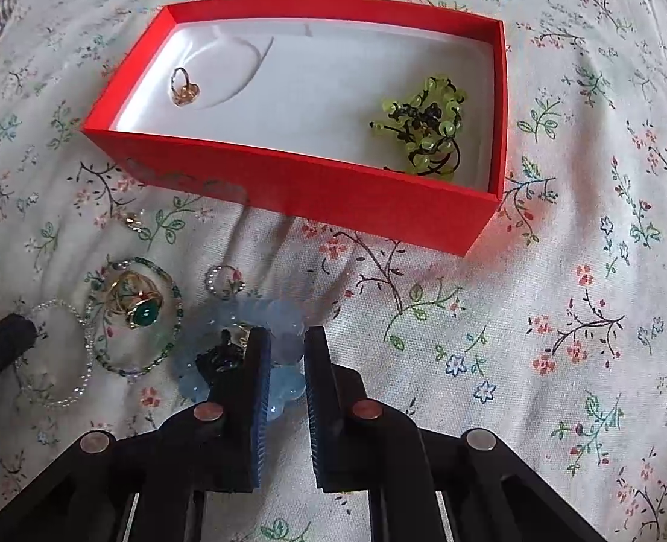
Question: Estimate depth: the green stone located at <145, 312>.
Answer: 15.7 cm

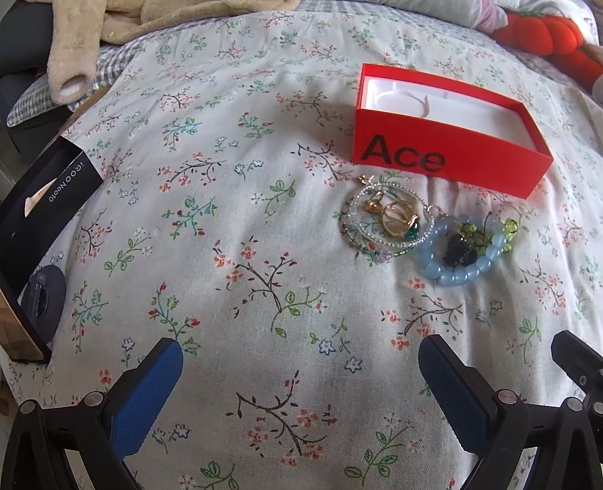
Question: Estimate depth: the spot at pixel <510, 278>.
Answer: 16.0 cm

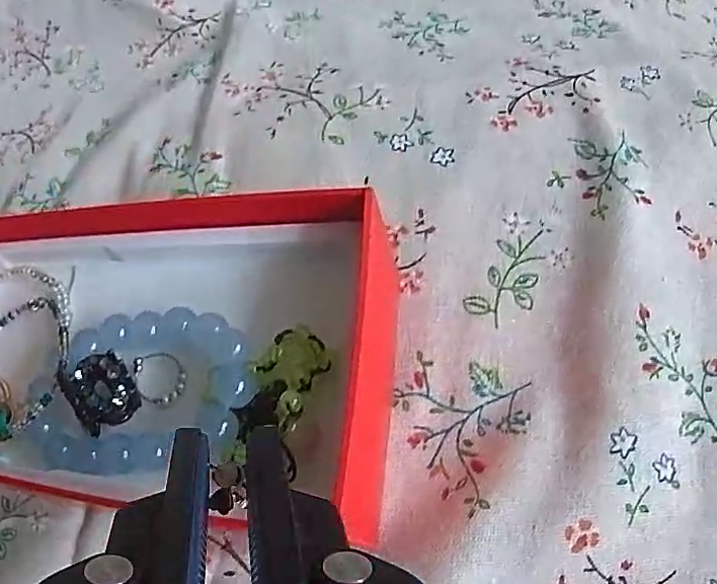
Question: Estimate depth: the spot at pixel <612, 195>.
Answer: 21.7 cm

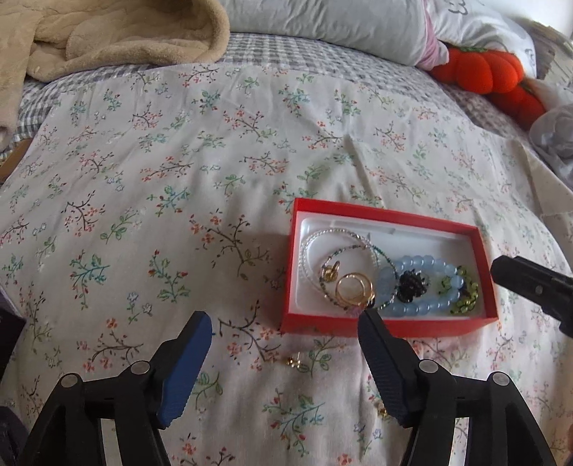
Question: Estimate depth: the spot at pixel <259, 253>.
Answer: 23.3 cm

